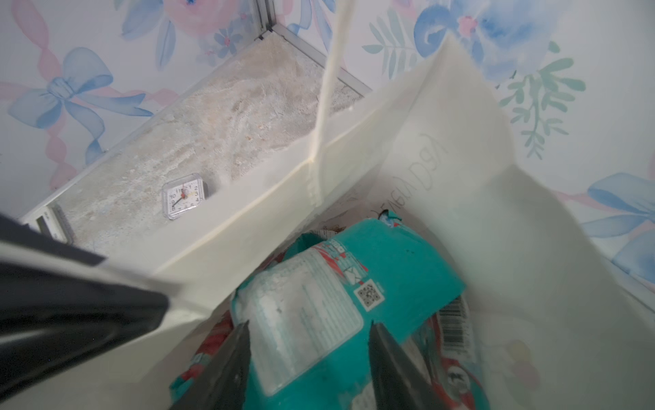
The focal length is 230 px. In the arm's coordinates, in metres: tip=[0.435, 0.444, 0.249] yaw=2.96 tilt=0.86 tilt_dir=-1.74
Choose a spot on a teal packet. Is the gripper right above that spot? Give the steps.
Teal packet: pixel (365, 294)
Going straight down, the gripper lands at: (310, 316)
Gap right in the picture ≈ 0.032 m
Gap up in the picture ≈ 0.016 m
Picture right, in the arm's axes = (cos(yaw), sin(yaw)) = (cos(2.96), sin(2.96)) = (-0.984, 0.181)
Picture up, in the arm's axes = (-sin(yaw), cos(yaw)) = (-0.181, -0.984)
Move = gap right · picture right + gap up · picture up = 0.032 · (-0.984, 0.181) + 0.016 · (-0.181, -0.984) = (-0.034, -0.010) m
Goal = tip + move = (0.435, 0.444) + (-0.034, -0.010) = (0.401, 0.434) m
Distance to move = √((-0.034)² + (-0.010)²) = 0.035 m
Lined up (within 0.02 m)? 0.035 ≥ 0.02, so no
